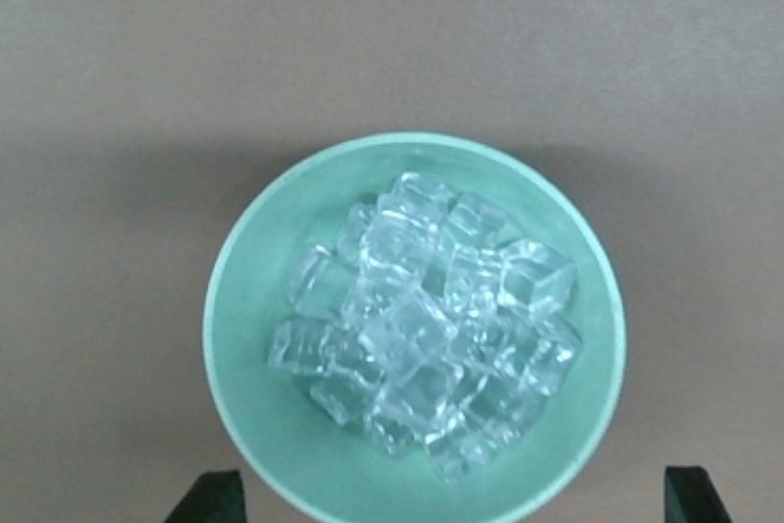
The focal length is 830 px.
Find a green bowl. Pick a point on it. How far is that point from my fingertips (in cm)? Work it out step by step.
Where the fingertips would meet: at (454, 494), depth ≈ 16.4 cm
Green bowl: at (321, 466), depth ≈ 28.9 cm
Ahead = object depth − fingertip depth = 28.9 − 16.4 = 12.5 cm
Right of the fingertips ≈ -5.5 cm
Down from the fingertips ≈ 3.6 cm
Distance = √(ahead² + right² + down²) = √(12.5² + (-5.5)² + 3.6²) = 14.1 cm
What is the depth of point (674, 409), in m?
0.316
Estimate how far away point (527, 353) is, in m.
0.291
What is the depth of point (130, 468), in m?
0.323
